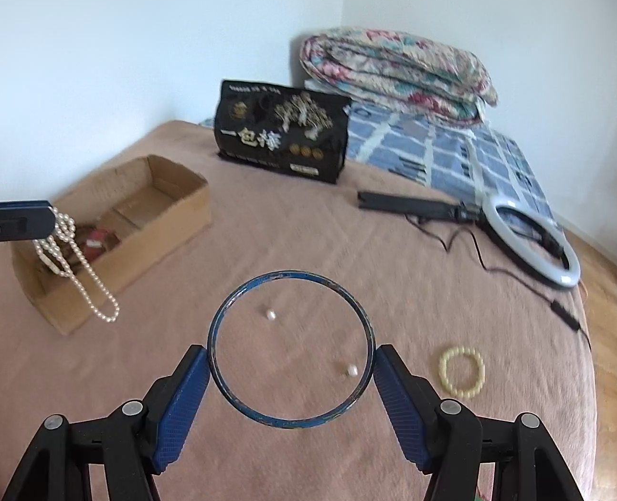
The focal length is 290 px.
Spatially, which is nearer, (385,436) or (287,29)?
(385,436)

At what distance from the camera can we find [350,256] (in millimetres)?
365

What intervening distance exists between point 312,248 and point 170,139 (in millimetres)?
459

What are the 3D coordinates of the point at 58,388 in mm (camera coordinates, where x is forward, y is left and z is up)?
(189, 249, -133)

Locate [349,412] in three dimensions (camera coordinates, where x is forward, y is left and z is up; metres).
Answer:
(0.222, -0.037, -0.137)

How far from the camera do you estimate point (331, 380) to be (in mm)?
244

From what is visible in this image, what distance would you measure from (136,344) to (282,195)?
0.302 m

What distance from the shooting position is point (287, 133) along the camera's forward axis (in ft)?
1.516

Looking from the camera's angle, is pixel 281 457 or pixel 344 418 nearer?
pixel 281 457

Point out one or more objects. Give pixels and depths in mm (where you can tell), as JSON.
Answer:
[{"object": "box", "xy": [183, 213], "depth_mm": 323}, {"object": "blanket", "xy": [298, 251], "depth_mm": 361}, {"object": "pearl strand", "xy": [73, 261]}, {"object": "ring light", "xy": [537, 242]}, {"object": "blue bangle", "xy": [291, 275]}, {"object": "cream bead bracelet", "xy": [462, 371]}]

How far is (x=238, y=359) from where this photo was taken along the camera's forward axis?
24.9 centimetres

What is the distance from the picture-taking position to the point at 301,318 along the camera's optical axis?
29.1 centimetres

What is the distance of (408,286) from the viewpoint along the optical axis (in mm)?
339

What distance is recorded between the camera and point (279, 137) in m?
0.468

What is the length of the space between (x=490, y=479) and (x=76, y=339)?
444 mm

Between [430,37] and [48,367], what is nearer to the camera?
[48,367]

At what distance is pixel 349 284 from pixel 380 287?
0.120ft

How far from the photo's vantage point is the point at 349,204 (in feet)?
1.482
